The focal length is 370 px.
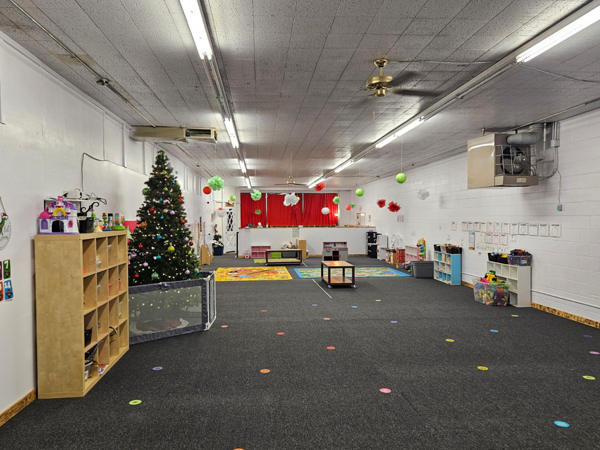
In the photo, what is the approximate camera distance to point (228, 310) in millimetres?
6473

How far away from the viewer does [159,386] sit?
3.57 metres

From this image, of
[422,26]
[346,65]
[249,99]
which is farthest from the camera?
[249,99]

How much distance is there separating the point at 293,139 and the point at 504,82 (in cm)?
413

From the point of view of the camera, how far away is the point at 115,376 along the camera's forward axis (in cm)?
380

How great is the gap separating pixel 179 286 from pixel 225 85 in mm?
2726

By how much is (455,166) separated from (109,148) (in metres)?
7.81

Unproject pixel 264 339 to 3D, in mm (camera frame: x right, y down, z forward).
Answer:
(-482, 1544, 4954)

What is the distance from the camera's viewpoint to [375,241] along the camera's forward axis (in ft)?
51.8

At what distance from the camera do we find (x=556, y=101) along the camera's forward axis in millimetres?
5184

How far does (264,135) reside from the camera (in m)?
7.33

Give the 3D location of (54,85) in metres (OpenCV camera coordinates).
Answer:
(-2.63, -1.49, 3.96)

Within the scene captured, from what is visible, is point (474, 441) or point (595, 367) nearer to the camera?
point (474, 441)

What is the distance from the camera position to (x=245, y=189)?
2055 cm

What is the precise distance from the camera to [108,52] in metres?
3.61

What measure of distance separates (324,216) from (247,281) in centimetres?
1222

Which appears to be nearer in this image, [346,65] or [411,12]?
[411,12]

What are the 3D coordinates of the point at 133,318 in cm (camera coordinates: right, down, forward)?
(-220, 124, 483)

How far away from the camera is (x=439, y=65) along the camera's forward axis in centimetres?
403

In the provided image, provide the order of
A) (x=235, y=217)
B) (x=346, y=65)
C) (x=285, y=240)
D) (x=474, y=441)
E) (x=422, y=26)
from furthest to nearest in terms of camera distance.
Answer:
1. (x=235, y=217)
2. (x=285, y=240)
3. (x=346, y=65)
4. (x=422, y=26)
5. (x=474, y=441)

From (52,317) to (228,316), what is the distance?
300 cm

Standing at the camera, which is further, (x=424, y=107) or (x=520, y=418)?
(x=424, y=107)

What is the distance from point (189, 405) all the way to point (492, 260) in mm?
6432
